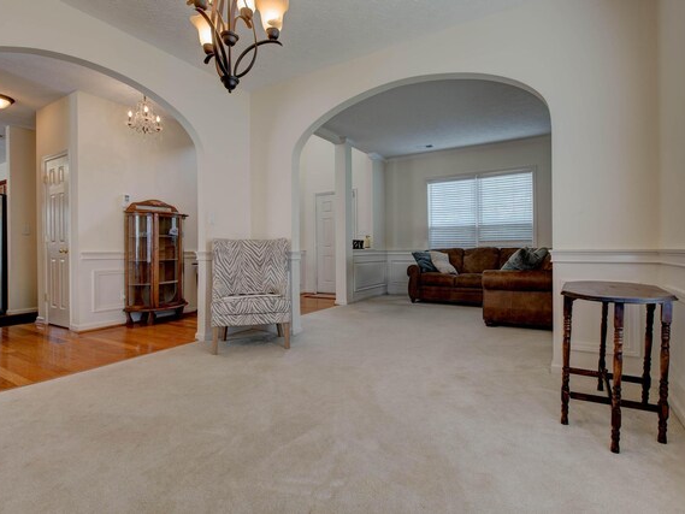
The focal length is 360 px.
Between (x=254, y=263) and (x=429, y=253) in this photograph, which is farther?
(x=429, y=253)

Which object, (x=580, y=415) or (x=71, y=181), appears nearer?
(x=580, y=415)

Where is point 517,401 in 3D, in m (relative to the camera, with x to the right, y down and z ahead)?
(1.00, 0.82, 2.02)

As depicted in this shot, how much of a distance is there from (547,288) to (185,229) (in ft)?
15.7

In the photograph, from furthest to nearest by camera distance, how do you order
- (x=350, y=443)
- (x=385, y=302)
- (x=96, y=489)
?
(x=385, y=302)
(x=350, y=443)
(x=96, y=489)

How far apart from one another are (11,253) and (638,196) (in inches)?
280

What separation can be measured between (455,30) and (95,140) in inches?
161

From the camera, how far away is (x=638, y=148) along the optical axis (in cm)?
219

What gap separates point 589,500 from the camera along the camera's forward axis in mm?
1211

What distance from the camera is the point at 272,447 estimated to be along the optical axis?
1.58 m

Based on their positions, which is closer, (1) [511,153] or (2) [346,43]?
(2) [346,43]

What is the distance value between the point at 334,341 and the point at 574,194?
7.60 feet

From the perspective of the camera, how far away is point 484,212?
21.0ft

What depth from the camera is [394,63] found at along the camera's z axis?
3.08 meters

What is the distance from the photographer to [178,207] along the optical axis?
520cm

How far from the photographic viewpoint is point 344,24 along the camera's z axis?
2763 millimetres

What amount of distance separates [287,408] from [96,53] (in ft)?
9.45

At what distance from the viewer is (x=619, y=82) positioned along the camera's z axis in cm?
224

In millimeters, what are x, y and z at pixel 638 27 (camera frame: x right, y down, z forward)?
(1843, -1430, 2191)

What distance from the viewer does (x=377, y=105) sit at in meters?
4.60

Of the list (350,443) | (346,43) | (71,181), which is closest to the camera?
(350,443)

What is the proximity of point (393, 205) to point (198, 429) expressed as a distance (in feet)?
19.9

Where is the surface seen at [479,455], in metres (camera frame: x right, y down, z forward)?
(0.58, 0.83, 1.49)
